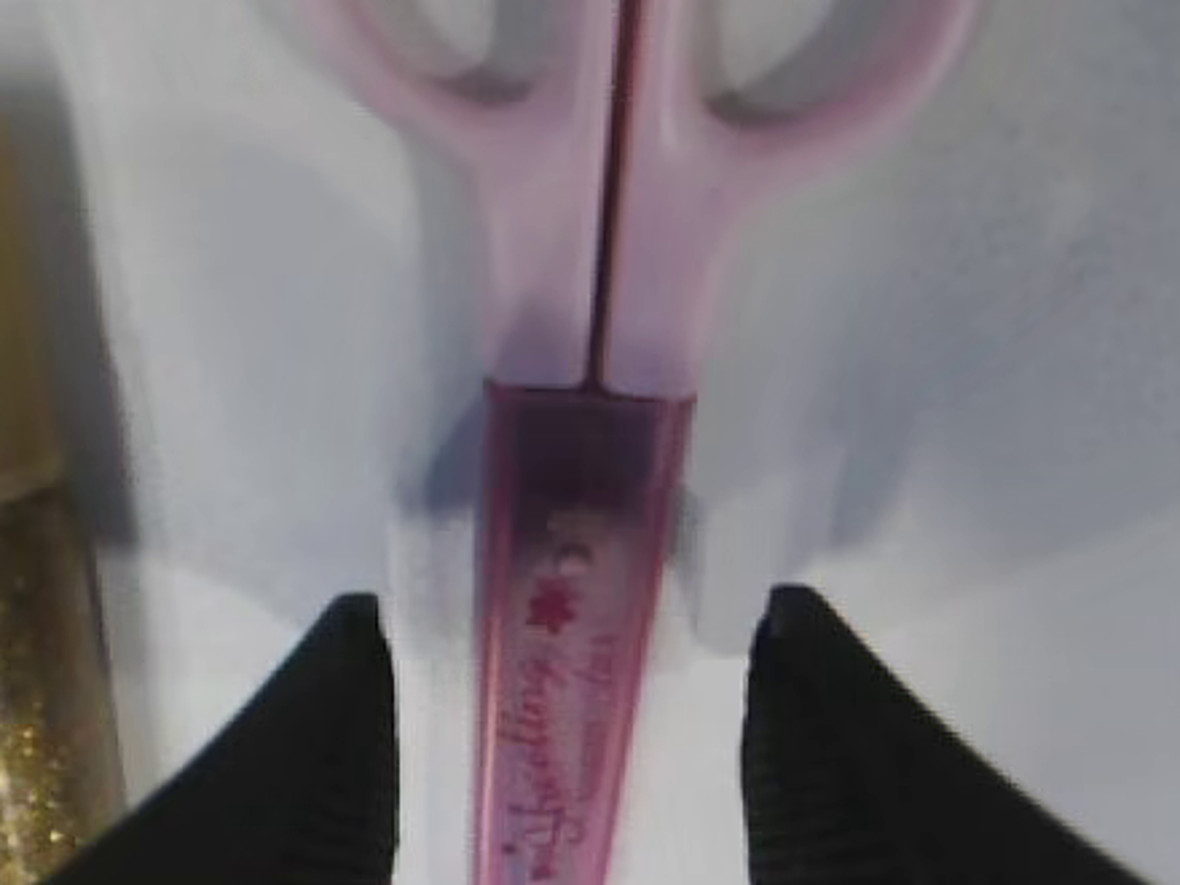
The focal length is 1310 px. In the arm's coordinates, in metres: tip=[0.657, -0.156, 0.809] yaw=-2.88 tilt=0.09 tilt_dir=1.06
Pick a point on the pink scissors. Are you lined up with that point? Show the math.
Pink scissors: at (607, 406)
Where the gripper would land: (562, 620)
Offset right in the picture: about 0.004 m
Offset up in the picture: about 0.022 m
Picture right, in the arm's axes = (cos(yaw), sin(yaw)) = (cos(-2.88), sin(-2.88)) = (-0.966, -0.259)
Picture up, in the arm's axes = (-sin(yaw), cos(yaw)) = (0.259, -0.966)
Move = offset right * picture right + offset up * picture up = 0.004 * (-0.966, -0.259) + 0.022 * (0.259, -0.966) = (0.002, -0.022) m
Goal = tip + move = (0.657, -0.156) + (0.002, -0.022) = (0.659, -0.178) m
Length of the move = sqrt(0.002^2 + (-0.022)^2) = 0.022 m
Lined up (within 0.02 m)? 0.022 >= 0.02, so no
